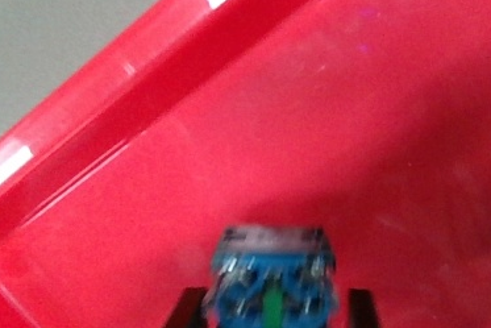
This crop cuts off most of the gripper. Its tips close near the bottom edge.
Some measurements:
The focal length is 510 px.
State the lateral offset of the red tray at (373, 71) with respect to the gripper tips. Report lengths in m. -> right: 0.031 metres
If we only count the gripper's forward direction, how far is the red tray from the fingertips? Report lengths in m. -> ~0.009 metres
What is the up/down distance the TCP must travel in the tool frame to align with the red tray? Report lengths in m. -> up: 0.079 metres
